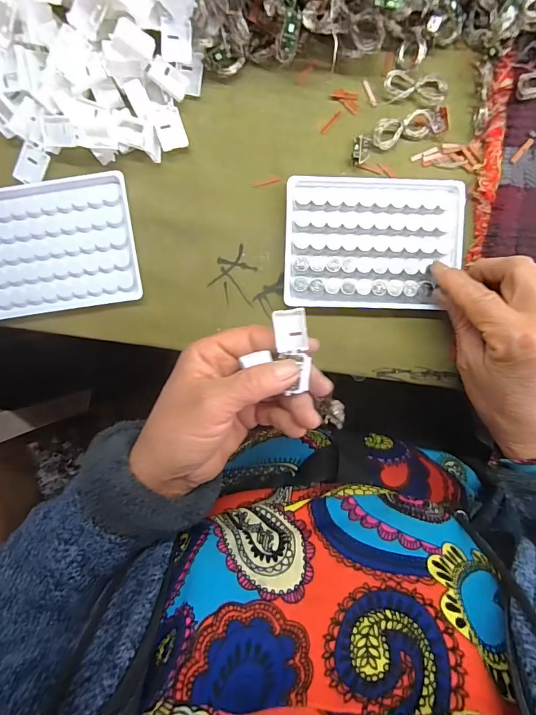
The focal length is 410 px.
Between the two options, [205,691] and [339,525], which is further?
[339,525]

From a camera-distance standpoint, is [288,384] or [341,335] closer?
[288,384]

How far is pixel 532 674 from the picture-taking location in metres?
0.178

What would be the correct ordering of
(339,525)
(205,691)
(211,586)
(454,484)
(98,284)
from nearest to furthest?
(205,691) < (211,586) < (339,525) < (98,284) < (454,484)

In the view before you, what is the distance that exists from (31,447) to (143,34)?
1.992ft

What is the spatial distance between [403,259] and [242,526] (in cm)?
23.3

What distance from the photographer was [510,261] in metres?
0.261

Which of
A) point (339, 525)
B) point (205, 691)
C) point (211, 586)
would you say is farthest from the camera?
point (339, 525)

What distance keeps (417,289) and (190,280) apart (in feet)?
0.556

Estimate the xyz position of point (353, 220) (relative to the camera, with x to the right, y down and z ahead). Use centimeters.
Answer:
(6.2, -10.0, 29.9)

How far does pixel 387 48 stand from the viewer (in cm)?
30.2

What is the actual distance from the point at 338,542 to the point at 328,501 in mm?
37

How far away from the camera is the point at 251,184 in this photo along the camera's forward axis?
306 mm

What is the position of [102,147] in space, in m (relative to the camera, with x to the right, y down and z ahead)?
(-0.118, -0.149, 0.291)

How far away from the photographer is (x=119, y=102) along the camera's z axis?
29.6cm

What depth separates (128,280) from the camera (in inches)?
12.12

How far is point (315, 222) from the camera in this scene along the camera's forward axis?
0.299 m

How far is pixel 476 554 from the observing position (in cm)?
26.6

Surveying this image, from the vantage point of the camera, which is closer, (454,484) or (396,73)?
(396,73)

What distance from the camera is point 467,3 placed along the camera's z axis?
292mm

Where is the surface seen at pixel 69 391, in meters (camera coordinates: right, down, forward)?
(-0.356, 0.061, 0.735)

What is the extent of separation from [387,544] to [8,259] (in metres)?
0.334

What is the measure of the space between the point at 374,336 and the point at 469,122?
0.174 m
